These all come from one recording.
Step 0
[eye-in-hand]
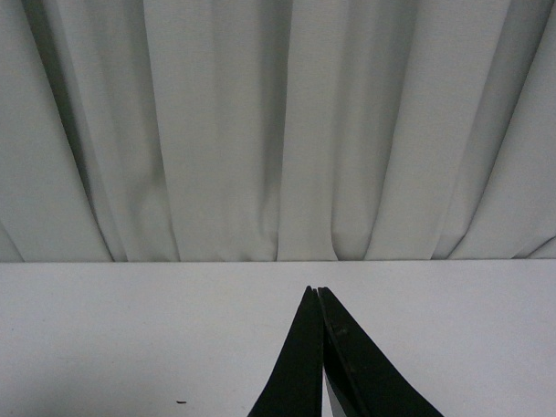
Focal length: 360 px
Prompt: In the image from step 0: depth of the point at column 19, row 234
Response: It's roughly 482 millimeters from the lens.

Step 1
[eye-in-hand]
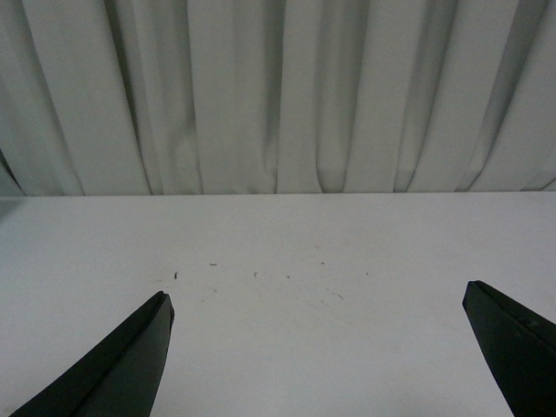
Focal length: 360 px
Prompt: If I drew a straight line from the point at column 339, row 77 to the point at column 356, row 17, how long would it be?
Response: Around 84 millimeters, point to point.

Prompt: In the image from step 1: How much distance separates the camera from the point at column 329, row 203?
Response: I'd say 670 millimeters.

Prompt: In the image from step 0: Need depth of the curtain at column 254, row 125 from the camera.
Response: It's 400 millimeters away.

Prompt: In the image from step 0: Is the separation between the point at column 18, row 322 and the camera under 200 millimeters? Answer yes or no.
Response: no

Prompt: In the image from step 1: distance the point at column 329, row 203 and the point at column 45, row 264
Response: Estimated: 464 millimeters.

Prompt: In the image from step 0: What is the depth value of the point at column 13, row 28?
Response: Depth: 341 millimeters.

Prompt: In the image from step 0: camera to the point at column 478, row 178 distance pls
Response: It's about 446 millimeters away.

